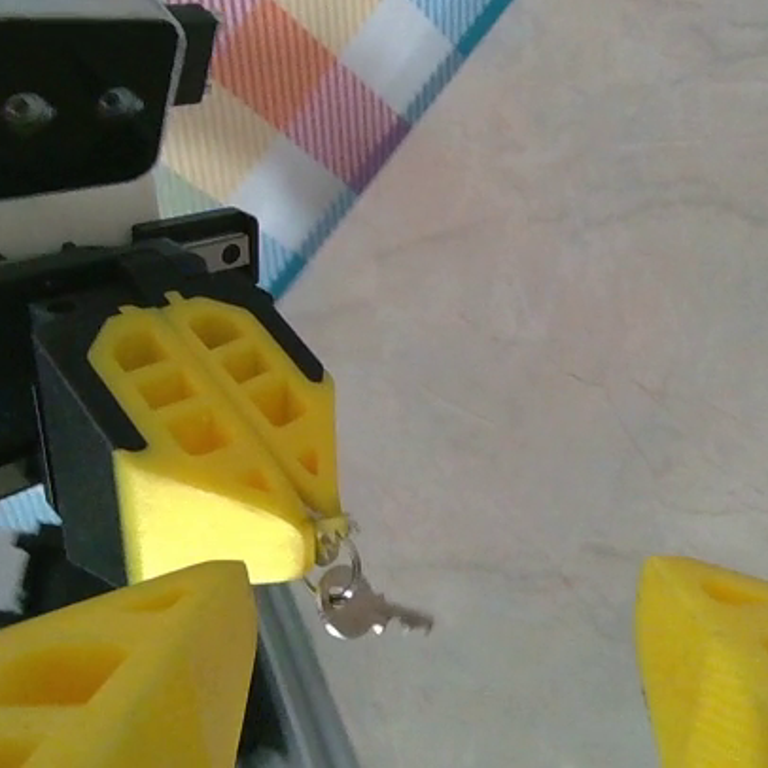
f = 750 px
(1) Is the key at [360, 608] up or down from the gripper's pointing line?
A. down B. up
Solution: A.
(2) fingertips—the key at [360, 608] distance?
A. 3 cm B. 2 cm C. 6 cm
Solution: C.
